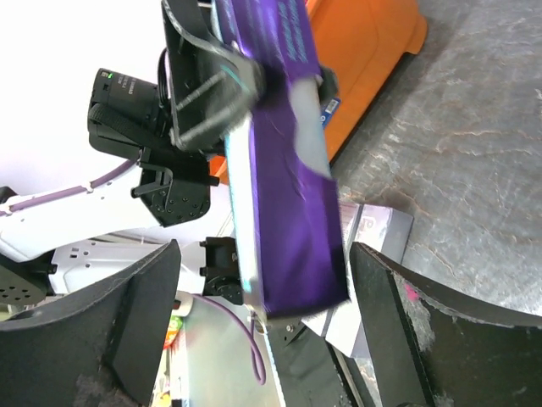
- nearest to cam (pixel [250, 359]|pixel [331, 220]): Pixel [331, 220]
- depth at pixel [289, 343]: 0.50 m
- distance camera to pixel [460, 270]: 0.32 m
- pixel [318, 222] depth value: 0.14 m
